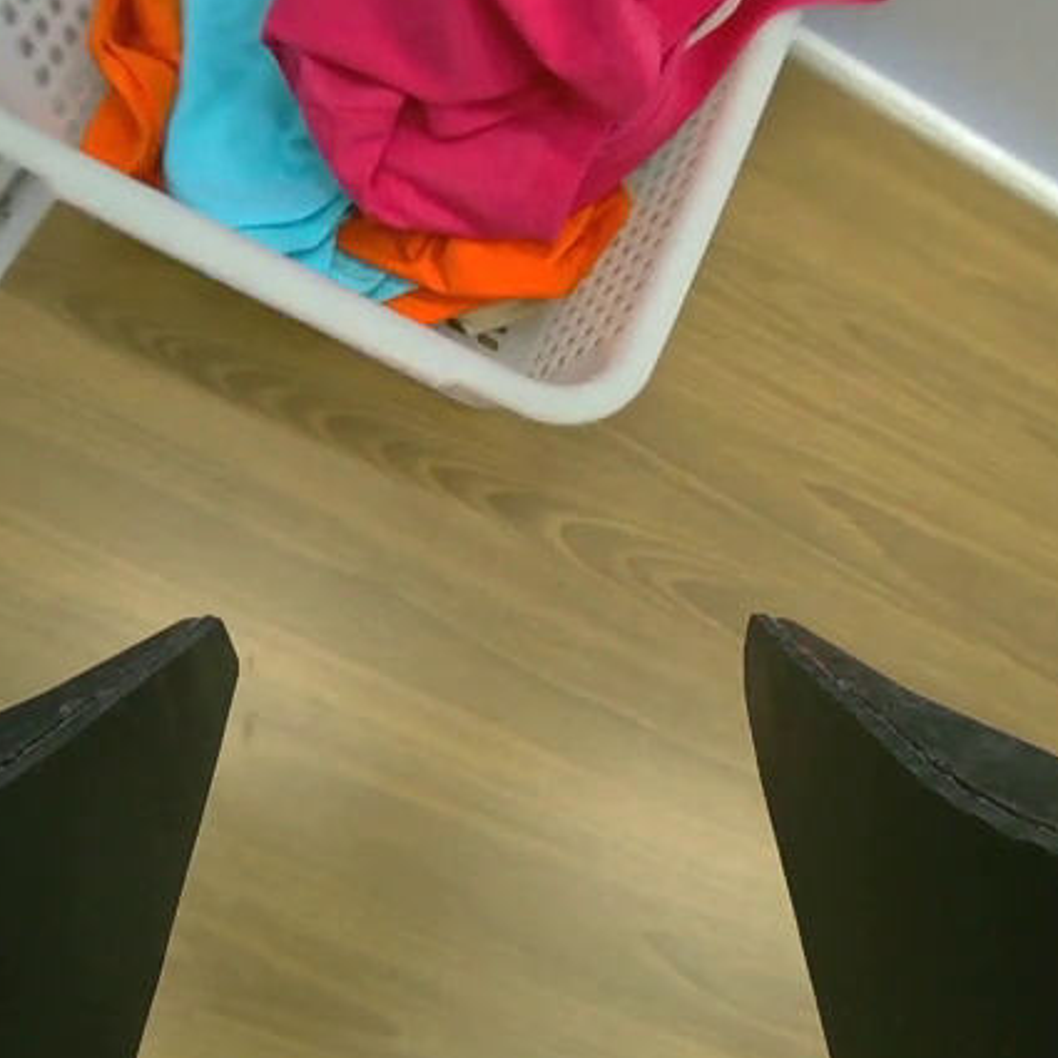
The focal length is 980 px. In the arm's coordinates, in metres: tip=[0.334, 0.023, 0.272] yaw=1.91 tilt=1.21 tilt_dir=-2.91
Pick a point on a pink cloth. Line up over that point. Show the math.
Pink cloth: pixel (486, 70)
Going straight down, the gripper lands at: (331, 764)
Error right in the picture ≈ 0.030 m
Error up in the picture ≈ 0.228 m
Picture right, in the arm's axes = (cos(yaw), sin(yaw)) = (cos(1.91), sin(1.91)) = (-0.333, 0.943)
Picture up, in the arm's axes = (-sin(yaw), cos(yaw)) = (-0.943, -0.333)
Move = error right × picture right + error up × picture up = 0.030 × (-0.333, 0.943) + 0.228 × (-0.943, -0.333) = (-0.225, -0.048) m
Goal = tip + move = (0.334, 0.023) + (-0.225, -0.048) = (0.109, -0.025) m
Length of the move = √((-0.225)² + (-0.048)²) = 0.230 m
Lined up to begin with (within 0.02 m)? 0.230 ≥ 0.02, so no
